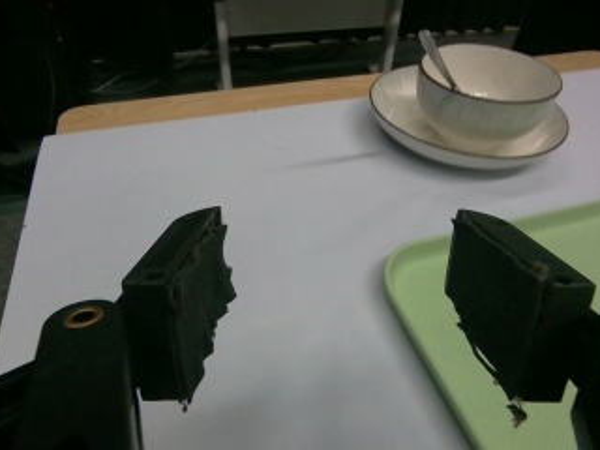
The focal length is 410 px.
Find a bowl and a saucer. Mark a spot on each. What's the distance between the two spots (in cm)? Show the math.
Bowl: at (503, 102), depth ≈ 30.3 cm
Saucer: at (473, 154), depth ≈ 32.2 cm
Offset across the image ≈ 3.9 cm
Depth offset = 32.2 - 30.3 = 1.9 cm
Distance = sqrt(offset across the image^2 + depth offset^2) = sqrt(3.9^2 + 1.9^2) = 4.3 cm
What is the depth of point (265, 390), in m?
0.209
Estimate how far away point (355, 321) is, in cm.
24.2
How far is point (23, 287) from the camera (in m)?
0.252
